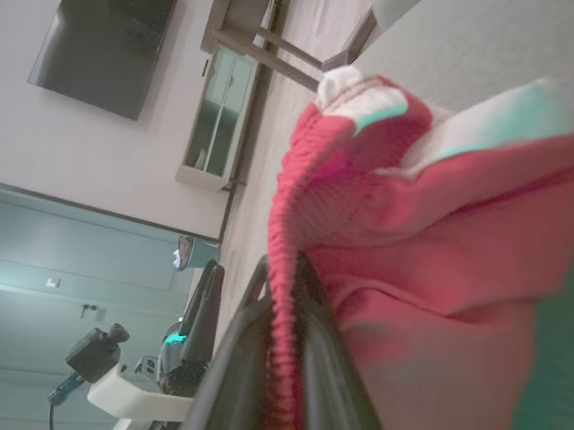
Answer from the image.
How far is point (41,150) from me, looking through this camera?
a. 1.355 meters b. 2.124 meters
b
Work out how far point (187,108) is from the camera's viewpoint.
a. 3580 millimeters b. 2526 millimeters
b
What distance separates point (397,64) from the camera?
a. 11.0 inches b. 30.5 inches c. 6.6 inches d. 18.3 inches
a
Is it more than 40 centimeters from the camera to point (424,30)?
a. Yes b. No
b
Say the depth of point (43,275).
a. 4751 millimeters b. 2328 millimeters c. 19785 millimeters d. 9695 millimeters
b
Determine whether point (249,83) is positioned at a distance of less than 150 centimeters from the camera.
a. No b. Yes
a
